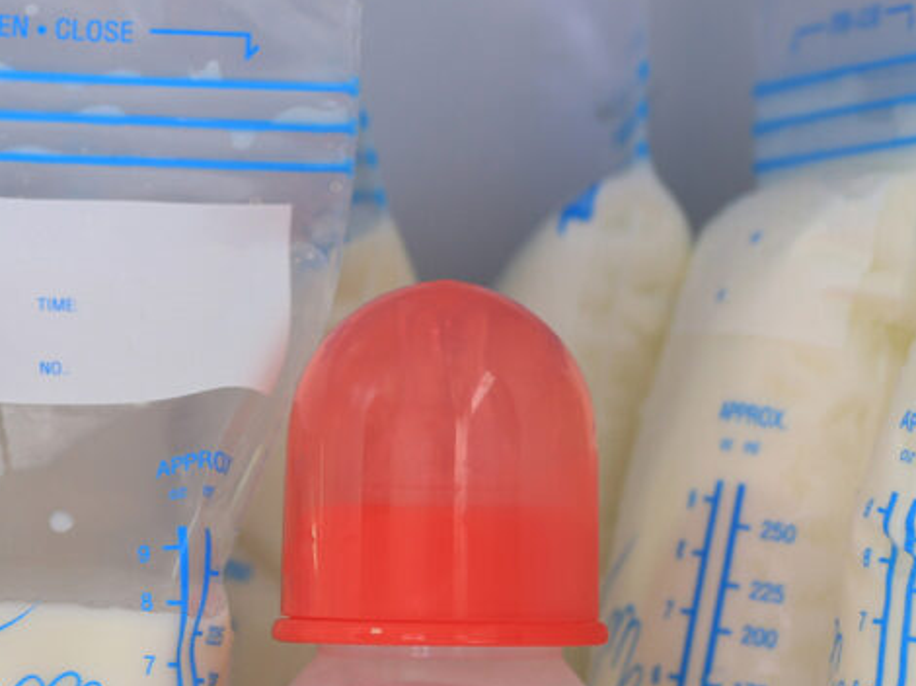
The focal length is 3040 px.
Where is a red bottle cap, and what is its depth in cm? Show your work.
Location: (439, 480)
Endpoints: (435, 642), (449, 287)
Apparent span = √((449 - 435)² + (642 - 287)²) = 355 px
True span ≈ 5.2 cm
Depth = focal length × true span / apparent span = 3040 × 5.2 / 355 = 44.5 cm
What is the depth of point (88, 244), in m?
0.477
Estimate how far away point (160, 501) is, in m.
0.479
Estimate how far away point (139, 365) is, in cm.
47.5
